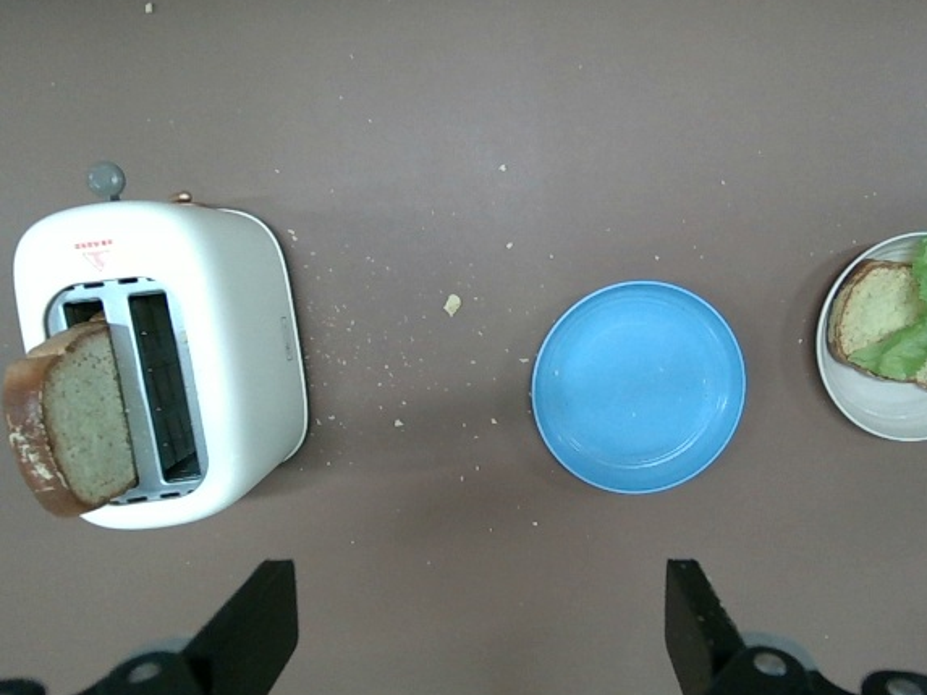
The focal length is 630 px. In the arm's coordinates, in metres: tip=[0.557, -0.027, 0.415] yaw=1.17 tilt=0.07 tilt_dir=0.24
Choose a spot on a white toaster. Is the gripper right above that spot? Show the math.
White toaster: pixel (188, 283)
Going straight down, the gripper lands at: (493, 337)
Gap right in the picture: about -0.198 m
Gap up in the picture: about 0.065 m
Picture right, in the arm's axes = (cos(yaw), sin(yaw)) = (cos(1.17), sin(1.17)) = (0.390, 0.921)
Picture up, in the arm's axes = (-sin(yaw), cos(yaw)) = (-0.921, 0.390)
Move = gap right * picture right + gap up * picture up = -0.198 * (0.390, 0.921) + 0.065 * (-0.921, 0.390) = (-0.137, -0.157) m
Goal = tip + move = (0.557, -0.027) + (-0.137, -0.157) = (0.420, -0.184) m
Length of the move = sqrt((-0.137)^2 + (-0.157)^2) = 0.208 m
Lined up (within 0.02 m)? 0.208 >= 0.02, so no
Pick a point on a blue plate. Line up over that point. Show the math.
Blue plate: pixel (638, 377)
Going straight down, the gripper lands at: (493, 337)
Gap right in the picture: about 0.135 m
Gap up in the picture: about -0.040 m
Picture right, in the arm's axes = (cos(yaw), sin(yaw)) = (cos(1.17), sin(1.17)) = (0.390, 0.921)
Picture up, in the arm's axes = (-sin(yaw), cos(yaw)) = (-0.921, 0.390)
Move = gap right * picture right + gap up * picture up = 0.135 * (0.390, 0.921) + (-0.040) * (-0.921, 0.390) = (0.089, 0.109) m
Goal = tip + move = (0.557, -0.027) + (0.089, 0.109) = (0.646, 0.082) m
Length of the move = sqrt(0.089^2 + 0.109^2) = 0.141 m
Lined up already (within 0.02 m)? 0.141 >= 0.02, so no
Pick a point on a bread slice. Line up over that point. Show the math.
Bread slice: pixel (62, 393)
Going straight down, the gripper lands at: (493, 337)
Gap right in the picture: about -0.248 m
Gap up in the picture: about 0.006 m (measured in the arm's xy plane; from this camera angle, the point appears below the landing spot)
Picture right, in the arm's axes = (cos(yaw), sin(yaw)) = (cos(1.17), sin(1.17)) = (0.390, 0.921)
Picture up, in the arm's axes = (-sin(yaw), cos(yaw)) = (-0.921, 0.390)
Move = gap right * picture right + gap up * picture up = -0.248 * (0.390, 0.921) + 0.006 * (-0.921, 0.390) = (-0.102, -0.226) m
Goal = tip + move = (0.557, -0.027) + (-0.102, -0.226) = (0.455, -0.253) m
Length of the move = sqrt((-0.102)^2 + (-0.226)^2) = 0.248 m
Lined up already (within 0.02 m)? 0.248 >= 0.02, so no
